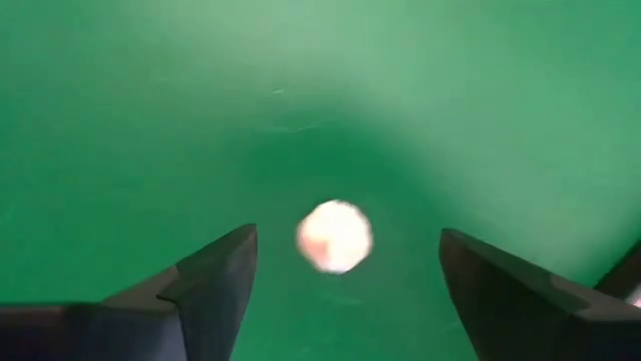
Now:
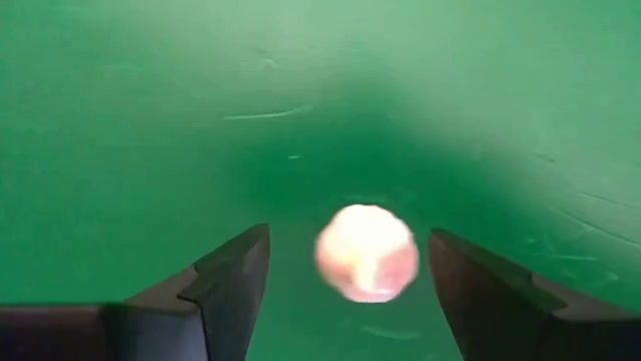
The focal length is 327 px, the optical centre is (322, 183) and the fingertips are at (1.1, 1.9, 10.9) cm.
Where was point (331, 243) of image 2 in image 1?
[309, 229]
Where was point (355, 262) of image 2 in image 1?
[325, 244]
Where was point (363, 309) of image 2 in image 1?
[327, 280]
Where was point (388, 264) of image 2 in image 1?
[349, 246]
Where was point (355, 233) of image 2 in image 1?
[329, 222]
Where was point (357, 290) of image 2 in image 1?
[324, 265]
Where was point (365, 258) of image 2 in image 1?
[333, 242]
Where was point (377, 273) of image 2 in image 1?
[340, 253]
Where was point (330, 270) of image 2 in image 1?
[306, 249]
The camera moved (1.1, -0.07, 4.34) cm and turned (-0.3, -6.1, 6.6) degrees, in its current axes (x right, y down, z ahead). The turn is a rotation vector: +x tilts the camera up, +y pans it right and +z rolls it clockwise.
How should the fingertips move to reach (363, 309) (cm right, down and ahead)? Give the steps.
Same point in image 1: (327, 280)
Lens distortion: small
With the camera's turn undone = (327, 280) rotated by (0.3, 6.1, -6.6) degrees = (373, 276)
Parallax in y = 276 − 309 = -33 px
Pixels from centre = 276 − 183 = 93 px
Depth = (focal length × move down − pixels from centre × move ahead) ÷ parallax = (327 × (-0.07) − 93 × 4.34) ÷ (-33) = (-22.89 − 403.62) ÷ (-33) = -426.51 ÷ (-33) = 12.9 cm
Right of the camera = (x − centre x) × depth ÷ focal length = (363 − 322) × 12.9 ÷ 327 = 1.6 cm
Down from the camera = (y − centre y) × depth ÷ focal length = (309 − 183) × 12.9 ÷ 327 = 5.0 cm
From the fingertips = (right, down, depth) − fingertips = (1.6, 5.0, 12.9) − (1.1, 1.9, 10.9) = (0.5, 3.1, 2.0) cm
Would closing now pinch that exact spot? no
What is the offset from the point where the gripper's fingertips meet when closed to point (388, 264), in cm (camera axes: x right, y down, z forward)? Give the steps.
Same point in image 1: (349, 246)
Lens distortion: small
With the camera's turn undone = (349, 246) rotated by (0.3, 6.1, -6.6) degrees = (392, 240)
Parallax in y = 240 − 264 = -24 px
Pixels from centre = 240 − 183 = 57 px
Depth = (focal length × move down − pixels from centre × move ahead) ÷ parallax = (327 × (-0.07) − 57 × 4.34) ÷ (-24) = (-22.89 − 247.38) ÷ (-24) = -270.27 ÷ (-24) = 11.3 cm
Right of the camera = (x − centre x) × depth ÷ focal length = (388 − 322) × 11.3 ÷ 327 = 2.3 cm
Down from the camera = (y − centre y) × depth ÷ focal length = (264 − 183) × 11.3 ÷ 327 = 2.8 cm
From the fingertips = (right, down, depth) − fingertips = (2.3, 2.8, 11.3) − (1.1, 1.9, 10.9) = (1.2, 0.9, 0.4) cm
Would closing now pinch that exact spot? yes
